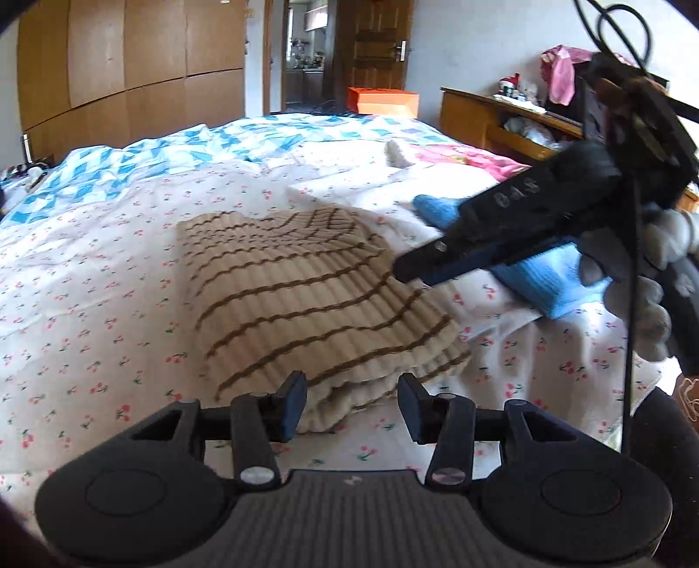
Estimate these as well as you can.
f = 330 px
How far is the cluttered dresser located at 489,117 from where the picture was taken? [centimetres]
124.6

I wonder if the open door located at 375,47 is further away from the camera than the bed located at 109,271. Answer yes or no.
Yes

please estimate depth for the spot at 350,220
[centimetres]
33.9

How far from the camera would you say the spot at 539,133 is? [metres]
1.062

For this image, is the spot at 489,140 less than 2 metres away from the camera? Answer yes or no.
Yes

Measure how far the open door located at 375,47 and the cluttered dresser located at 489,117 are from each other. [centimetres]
162.3

